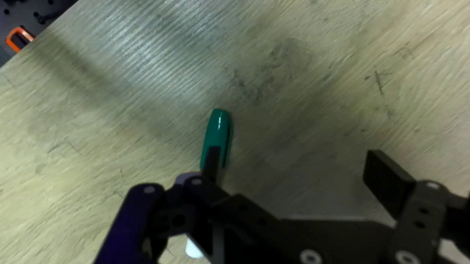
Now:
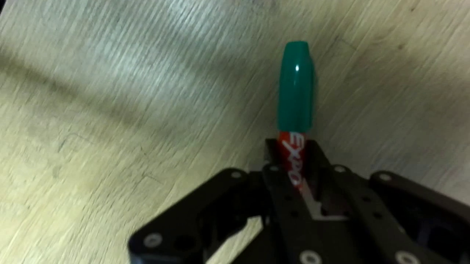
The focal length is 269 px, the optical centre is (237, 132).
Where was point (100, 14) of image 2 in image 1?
[126, 61]
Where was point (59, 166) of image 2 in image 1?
[44, 165]
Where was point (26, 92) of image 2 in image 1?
[39, 98]
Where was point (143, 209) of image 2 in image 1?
[103, 219]
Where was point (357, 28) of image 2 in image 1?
[310, 135]
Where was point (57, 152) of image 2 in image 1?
[47, 153]
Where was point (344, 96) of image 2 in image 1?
[287, 179]
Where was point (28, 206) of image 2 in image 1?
[2, 190]
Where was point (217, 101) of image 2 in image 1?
[194, 153]
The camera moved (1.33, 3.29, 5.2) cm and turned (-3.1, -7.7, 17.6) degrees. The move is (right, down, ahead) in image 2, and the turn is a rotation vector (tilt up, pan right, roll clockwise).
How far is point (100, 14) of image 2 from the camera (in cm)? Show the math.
Match in image 1: (126, 61)
Lens distortion: small
With the camera's turn undone = (126, 61) rotated by (3.1, 7.7, -17.6) degrees = (147, 80)
Shift in y = 80 - 14 = 66 px
Pixels from centre = 80 - 132 = -52 px
Depth = (focal length * move down - pixels from centre * move ahead) / shift = (269 * 3.29 - (-52) * 5.2) / 66 = (885.01 - (-270.4)) / 66 = 1155.41 / 66 = 17.5 cm
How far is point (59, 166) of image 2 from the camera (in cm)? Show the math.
Match in image 1: (44, 165)
Lens distortion: small
With the camera's turn undone = (44, 165) rotated by (3.1, 7.7, -17.6) degrees = (110, 195)
Shift in x = 110 - 59 = 51 px
Pixels from centre = 110 - 237 = -127 px
Depth = (focal length * move right - pixels from centre * move ahead) / shift = (269 * 1.33 - (-127) * 5.2) / 51 = (357.77 - (-660.4)) / 51 = 1018.17 / 51 = 20.0 cm
